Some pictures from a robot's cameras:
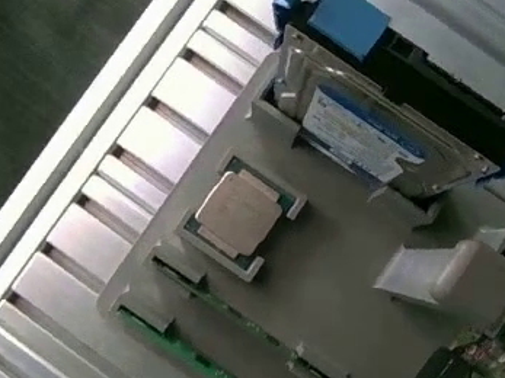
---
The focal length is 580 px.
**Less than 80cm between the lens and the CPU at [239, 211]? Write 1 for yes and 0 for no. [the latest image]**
1

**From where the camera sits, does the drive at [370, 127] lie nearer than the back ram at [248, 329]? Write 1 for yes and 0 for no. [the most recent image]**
1

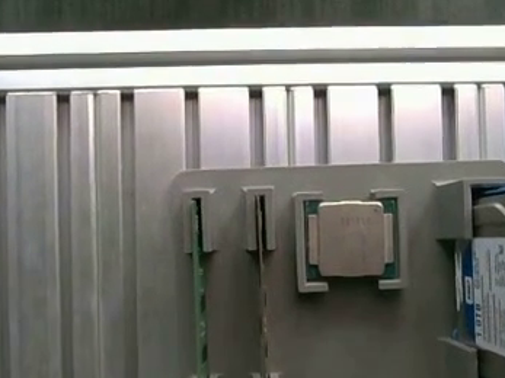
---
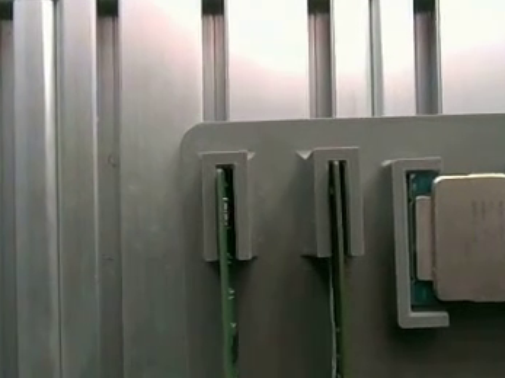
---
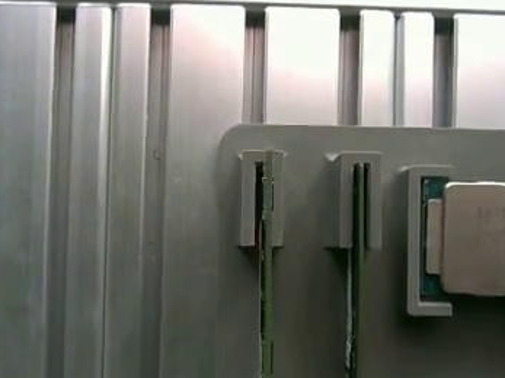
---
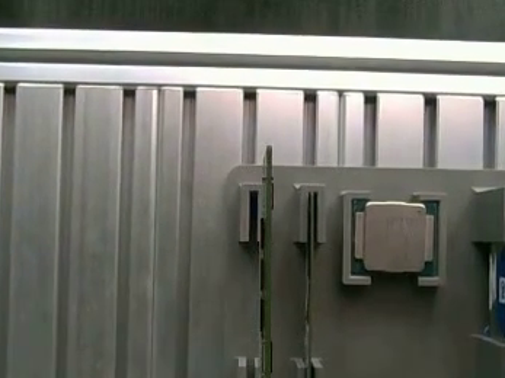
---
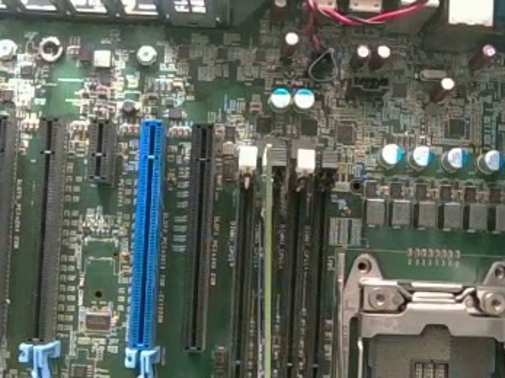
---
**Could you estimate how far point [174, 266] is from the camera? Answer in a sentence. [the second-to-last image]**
Point [174, 266] appears at a camera distance of 37.2cm.

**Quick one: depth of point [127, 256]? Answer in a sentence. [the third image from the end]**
Looking through the camera, point [127, 256] is about 23.5cm away.

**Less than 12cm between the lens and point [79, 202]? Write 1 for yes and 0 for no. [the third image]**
0

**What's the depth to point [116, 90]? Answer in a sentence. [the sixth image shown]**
The picture puts point [116, 90] at a depth of 23.9cm.

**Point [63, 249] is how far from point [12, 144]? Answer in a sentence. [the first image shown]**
Point [12, 144] and point [63, 249] sit about 97.3cm from each other.

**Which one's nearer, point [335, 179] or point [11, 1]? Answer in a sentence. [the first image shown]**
Looking at point [335, 179] and point [11, 1], the camera sits closer to point [335, 179].

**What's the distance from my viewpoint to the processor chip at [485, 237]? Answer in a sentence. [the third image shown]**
In camera coordinates, the processor chip at [485, 237] has a depth of 19.4cm.

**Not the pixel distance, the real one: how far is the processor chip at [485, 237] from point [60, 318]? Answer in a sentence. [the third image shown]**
The 3D distance between the processor chip at [485, 237] and point [60, 318] comes to 15.4cm.

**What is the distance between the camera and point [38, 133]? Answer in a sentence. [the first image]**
Looking through the camera, point [38, 133] is about 125.5cm away.

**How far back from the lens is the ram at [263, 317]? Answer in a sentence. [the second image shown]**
The ram at [263, 317] appears at a camera distance of 33.2cm.

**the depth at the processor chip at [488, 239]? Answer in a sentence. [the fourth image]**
The processor chip at [488, 239] lies at roughly 21.9cm from the camera.

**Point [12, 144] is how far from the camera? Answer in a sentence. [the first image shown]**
Looking through the camera, point [12, 144] is about 125.2cm away.

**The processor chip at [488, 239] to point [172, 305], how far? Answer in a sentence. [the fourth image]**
The processor chip at [488, 239] and point [172, 305] are 12.7cm apart.

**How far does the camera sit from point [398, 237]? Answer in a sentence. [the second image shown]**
The camera sees point [398, 237] at a depth of 33.6cm.

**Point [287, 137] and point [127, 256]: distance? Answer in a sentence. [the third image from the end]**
Point [287, 137] and point [127, 256] sit about 8.2cm from each other.

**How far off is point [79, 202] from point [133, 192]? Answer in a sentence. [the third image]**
As the crow flies, point [133, 192] to point [79, 202] is 2.1cm.

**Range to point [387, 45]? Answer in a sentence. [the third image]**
The distance between the lens and point [387, 45] is 22.3cm.

